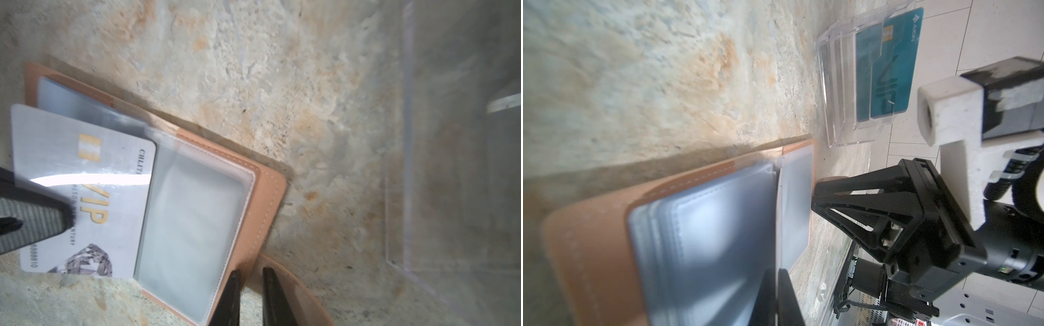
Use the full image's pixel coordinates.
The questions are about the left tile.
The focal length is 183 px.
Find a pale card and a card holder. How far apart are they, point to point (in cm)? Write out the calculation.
Pale card: at (112, 225), depth ≈ 10.7 cm
Card holder: at (267, 203), depth ≈ 8.9 cm
Difference across the image ≈ 9.1 cm
Depth difference = 10.7 − 8.9 = 1.8 cm
Distance = √(difference across the image² + depth difference²) = √(9.1² + 1.8²) = 9.3 cm
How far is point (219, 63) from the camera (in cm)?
8.8
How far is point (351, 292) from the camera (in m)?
0.090
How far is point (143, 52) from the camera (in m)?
0.097
